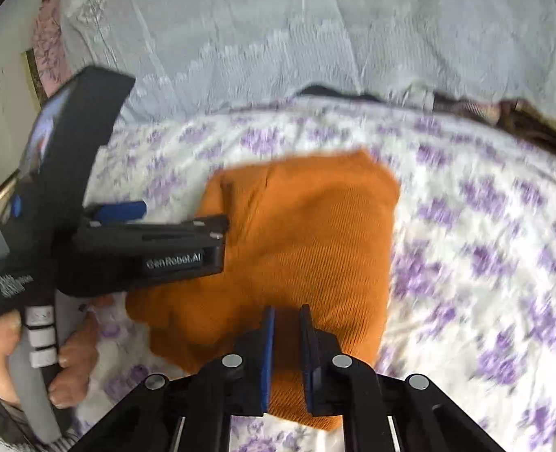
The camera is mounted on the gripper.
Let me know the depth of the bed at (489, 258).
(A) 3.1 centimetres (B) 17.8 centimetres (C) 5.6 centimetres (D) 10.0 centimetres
B
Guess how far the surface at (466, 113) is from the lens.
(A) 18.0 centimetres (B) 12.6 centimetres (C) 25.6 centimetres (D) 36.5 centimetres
D
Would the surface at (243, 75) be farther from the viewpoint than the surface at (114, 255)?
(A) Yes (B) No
A
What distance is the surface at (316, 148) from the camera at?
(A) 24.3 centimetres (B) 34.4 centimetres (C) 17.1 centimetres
B
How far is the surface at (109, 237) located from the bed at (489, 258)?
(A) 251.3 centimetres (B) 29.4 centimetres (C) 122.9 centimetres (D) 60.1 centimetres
B
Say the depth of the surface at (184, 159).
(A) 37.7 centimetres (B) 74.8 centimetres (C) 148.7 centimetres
A
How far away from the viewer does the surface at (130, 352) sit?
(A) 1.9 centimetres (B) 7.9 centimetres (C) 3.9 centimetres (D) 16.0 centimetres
D
